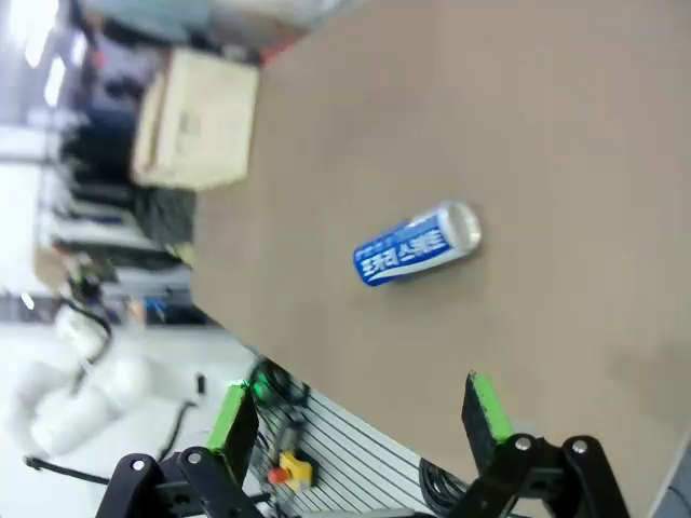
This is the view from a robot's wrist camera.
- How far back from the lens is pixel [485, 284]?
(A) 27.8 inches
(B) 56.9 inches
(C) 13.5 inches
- C
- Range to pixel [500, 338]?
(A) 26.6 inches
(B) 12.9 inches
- B
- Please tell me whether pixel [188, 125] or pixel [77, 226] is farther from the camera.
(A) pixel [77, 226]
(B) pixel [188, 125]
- A
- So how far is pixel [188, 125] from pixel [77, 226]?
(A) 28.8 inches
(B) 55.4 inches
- B
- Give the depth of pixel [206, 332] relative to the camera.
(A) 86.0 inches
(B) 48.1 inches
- A
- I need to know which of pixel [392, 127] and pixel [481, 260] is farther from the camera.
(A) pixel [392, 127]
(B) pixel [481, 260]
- A
